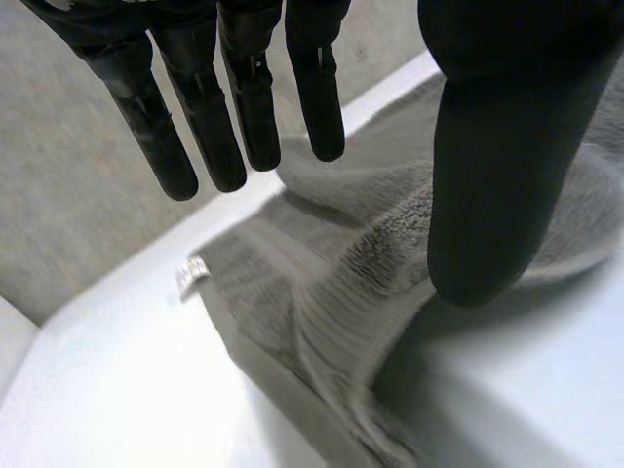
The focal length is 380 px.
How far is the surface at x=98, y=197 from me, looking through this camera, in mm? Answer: Looks like 644 millimeters.
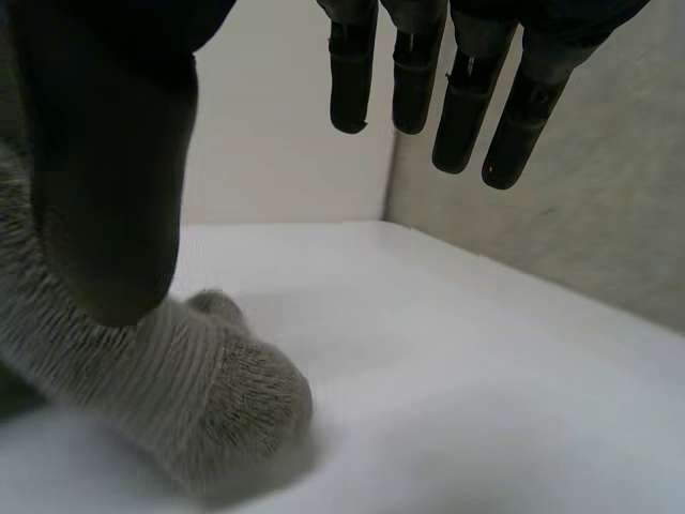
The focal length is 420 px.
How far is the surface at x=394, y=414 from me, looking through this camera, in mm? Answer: Looks like 299 millimeters.
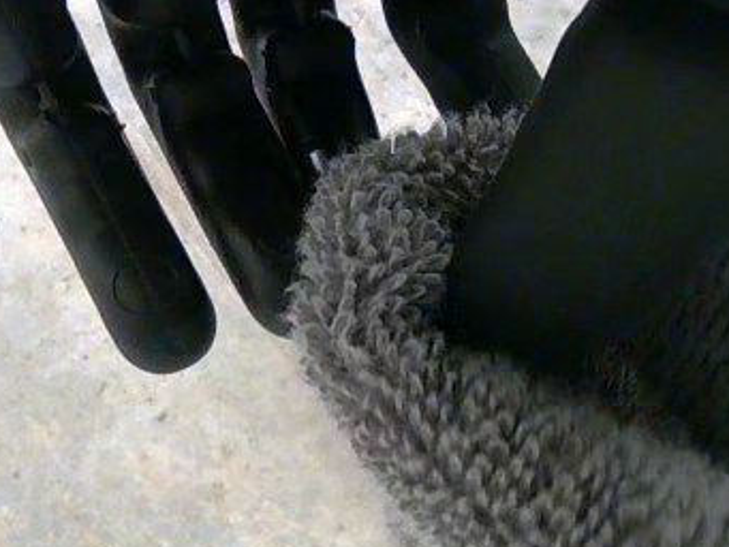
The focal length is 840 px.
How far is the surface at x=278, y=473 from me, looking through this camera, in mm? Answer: Looks like 760 millimeters.
